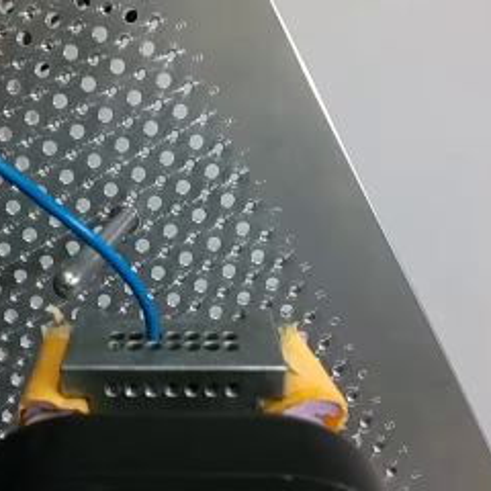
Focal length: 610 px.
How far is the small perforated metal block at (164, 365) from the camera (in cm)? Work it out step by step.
Real size ≈ 3.9 cm
Edges: (64, 371), (282, 359)
Size in the image = √((282 − 64)² + (371 − 359)²) = 218 px
Distance = focal length × real size / size in the image = 610 × 3.9 / 218 = 10.9 cm
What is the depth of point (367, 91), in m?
0.354
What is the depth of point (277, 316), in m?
0.388
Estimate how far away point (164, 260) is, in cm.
38.6
